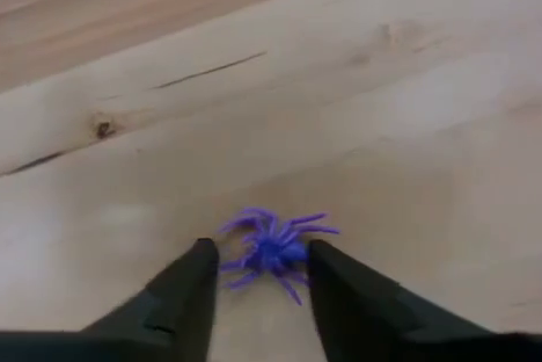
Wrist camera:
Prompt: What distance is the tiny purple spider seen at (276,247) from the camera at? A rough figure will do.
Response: roughly 10 cm

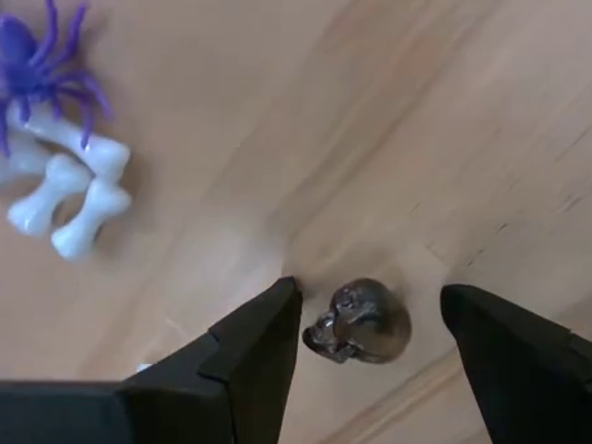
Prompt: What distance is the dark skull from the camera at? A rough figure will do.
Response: roughly 10 cm

